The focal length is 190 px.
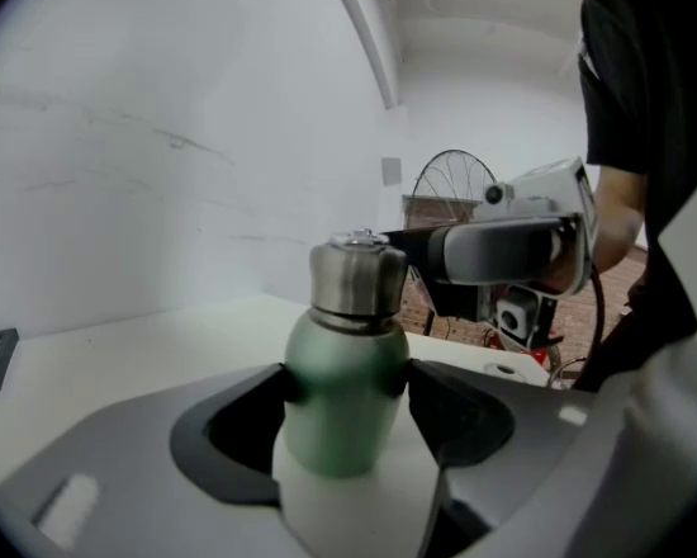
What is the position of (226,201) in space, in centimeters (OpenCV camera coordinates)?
(-23.3, -14.9, 31.1)

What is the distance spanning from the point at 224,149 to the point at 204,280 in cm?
25.1

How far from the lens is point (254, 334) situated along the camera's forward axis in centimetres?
26.1

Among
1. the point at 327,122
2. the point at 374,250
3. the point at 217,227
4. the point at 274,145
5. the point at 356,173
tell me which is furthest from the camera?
the point at 356,173

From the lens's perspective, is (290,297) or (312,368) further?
(290,297)

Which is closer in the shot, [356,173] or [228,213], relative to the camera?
[228,213]

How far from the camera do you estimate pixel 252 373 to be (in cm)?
8.9

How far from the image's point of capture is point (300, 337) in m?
0.099

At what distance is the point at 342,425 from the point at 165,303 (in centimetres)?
32.9

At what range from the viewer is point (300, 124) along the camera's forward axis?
0.444 metres

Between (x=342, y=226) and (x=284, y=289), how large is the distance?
438 millimetres

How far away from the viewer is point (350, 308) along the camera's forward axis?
0.301 ft

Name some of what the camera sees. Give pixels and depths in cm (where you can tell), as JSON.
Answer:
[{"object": "white counter", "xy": [124, 348]}, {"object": "green bottle", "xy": [341, 419], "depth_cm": 9.3}]

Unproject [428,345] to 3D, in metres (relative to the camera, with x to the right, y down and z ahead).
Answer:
(0.133, 0.110, 0.296)

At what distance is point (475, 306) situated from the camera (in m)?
0.148

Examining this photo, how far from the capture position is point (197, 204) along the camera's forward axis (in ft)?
0.850

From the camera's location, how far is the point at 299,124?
1.441 feet

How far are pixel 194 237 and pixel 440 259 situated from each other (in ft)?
1.192
